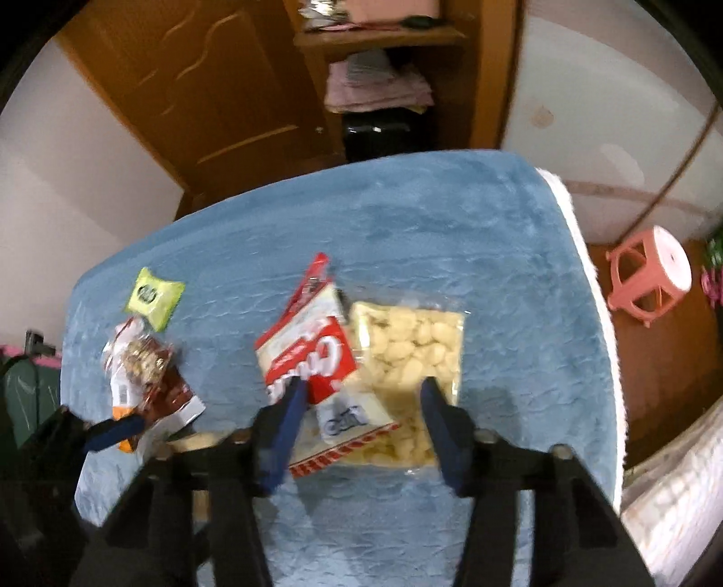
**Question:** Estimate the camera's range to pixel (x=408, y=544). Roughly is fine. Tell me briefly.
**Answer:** 125 millimeters from the camera.

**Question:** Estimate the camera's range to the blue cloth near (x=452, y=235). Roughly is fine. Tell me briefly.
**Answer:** 183 millimeters from the camera.

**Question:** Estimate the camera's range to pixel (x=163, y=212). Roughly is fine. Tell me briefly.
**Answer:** 1053 millimeters from the camera.

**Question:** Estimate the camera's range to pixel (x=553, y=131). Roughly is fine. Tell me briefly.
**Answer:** 385 millimeters from the camera.

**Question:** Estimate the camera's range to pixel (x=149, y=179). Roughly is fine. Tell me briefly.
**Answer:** 922 millimeters from the camera.

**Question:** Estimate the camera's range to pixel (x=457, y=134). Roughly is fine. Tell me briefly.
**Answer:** 488 millimeters from the camera.

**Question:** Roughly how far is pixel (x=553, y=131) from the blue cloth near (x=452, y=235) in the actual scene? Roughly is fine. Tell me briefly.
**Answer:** My estimate is 517 millimeters.

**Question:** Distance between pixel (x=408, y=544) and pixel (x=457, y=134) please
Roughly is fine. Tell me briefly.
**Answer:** They're about 670 millimeters apart.

